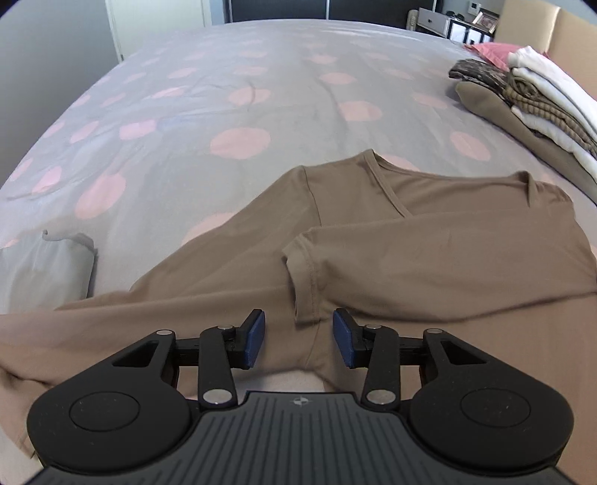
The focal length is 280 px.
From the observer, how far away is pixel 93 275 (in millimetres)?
204

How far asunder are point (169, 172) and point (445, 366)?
1.018ft

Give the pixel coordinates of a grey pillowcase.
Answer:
(45, 269)

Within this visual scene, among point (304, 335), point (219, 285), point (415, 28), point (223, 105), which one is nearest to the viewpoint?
point (304, 335)

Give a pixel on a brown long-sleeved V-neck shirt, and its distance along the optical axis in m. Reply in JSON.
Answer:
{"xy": [429, 254], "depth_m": 0.218}

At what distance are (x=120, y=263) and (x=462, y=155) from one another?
0.43m

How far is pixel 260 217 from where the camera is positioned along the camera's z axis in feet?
0.77

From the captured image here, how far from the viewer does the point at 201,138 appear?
1.057 feet

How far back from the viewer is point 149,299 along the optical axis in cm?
18.9

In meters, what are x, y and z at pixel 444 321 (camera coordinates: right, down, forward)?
(0.108, 0.053, 0.184)

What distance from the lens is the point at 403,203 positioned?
255 millimetres

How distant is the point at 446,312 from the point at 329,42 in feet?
2.71

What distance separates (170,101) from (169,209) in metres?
0.29

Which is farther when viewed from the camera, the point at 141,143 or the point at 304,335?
the point at 141,143

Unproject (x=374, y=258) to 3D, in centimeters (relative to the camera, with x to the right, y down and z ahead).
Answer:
(5.6, 0.6, 20.7)

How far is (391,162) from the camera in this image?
0.30m

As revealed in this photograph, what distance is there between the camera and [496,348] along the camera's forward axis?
171mm

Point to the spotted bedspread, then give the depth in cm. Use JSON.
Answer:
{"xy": [243, 93], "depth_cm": 40.6}

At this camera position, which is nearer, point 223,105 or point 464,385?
point 464,385

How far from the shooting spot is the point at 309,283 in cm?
18.1
